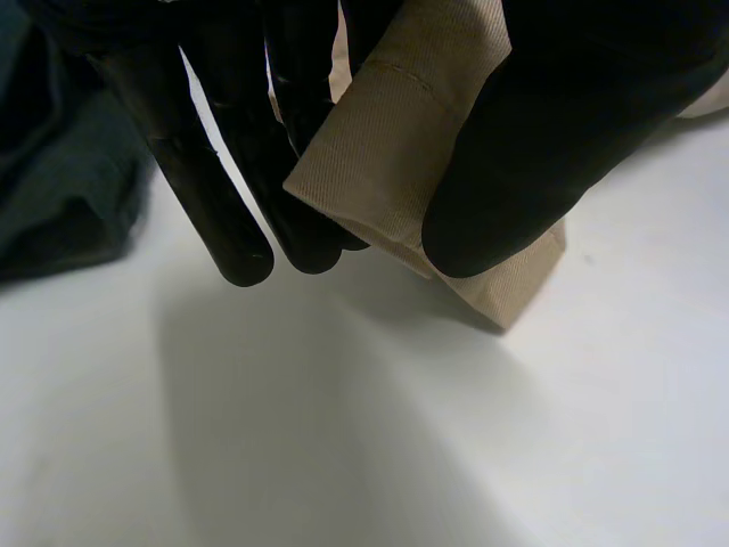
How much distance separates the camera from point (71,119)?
Roughly 21.8 cm.
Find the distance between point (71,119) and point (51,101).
Roughly 1.0 cm.
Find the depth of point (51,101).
Roughly 21.2 cm.
